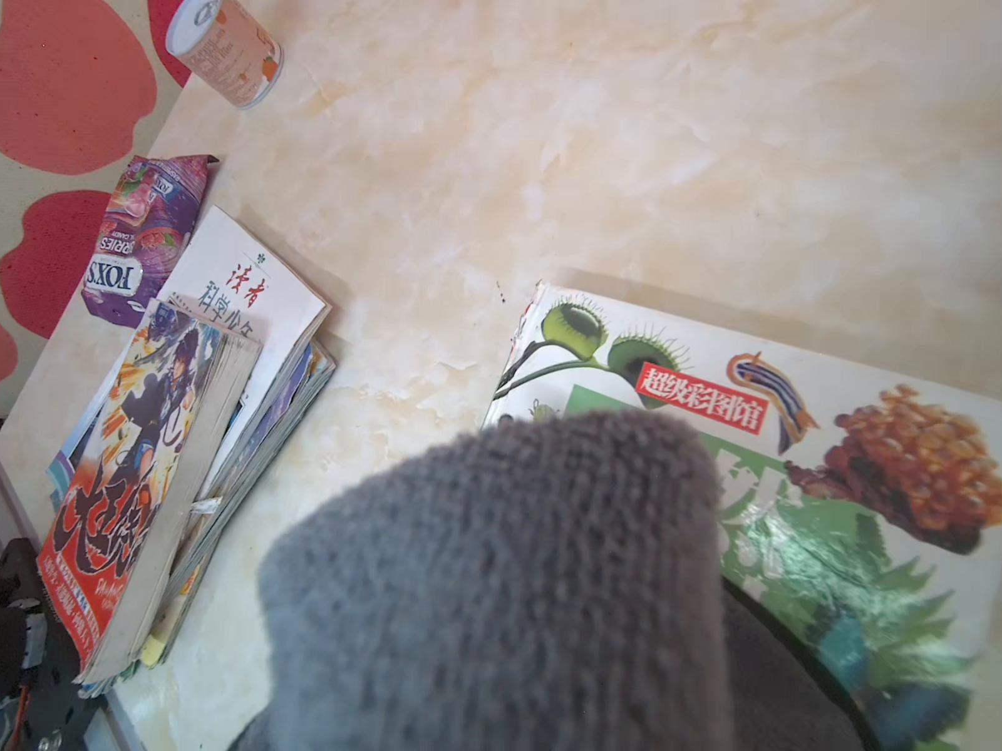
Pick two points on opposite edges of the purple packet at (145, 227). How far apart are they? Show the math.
Real size ≈ 16.0 cm
Edges: (110, 322), (172, 159)
Apparent size = √((172 − 110)² + (322 − 159)²) = 174 px
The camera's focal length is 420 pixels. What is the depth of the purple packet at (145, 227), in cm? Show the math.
Depth = focal length × real size / apparent size = 420 × 16.0 / 174 = 38.6 cm
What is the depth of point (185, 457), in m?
0.258
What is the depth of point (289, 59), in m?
0.412
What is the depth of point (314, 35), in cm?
40.4
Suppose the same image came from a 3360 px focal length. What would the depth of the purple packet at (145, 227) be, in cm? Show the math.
Depth = focal length × real size / apparent size = 3360 × 16.0 / 174 = 309.0 cm
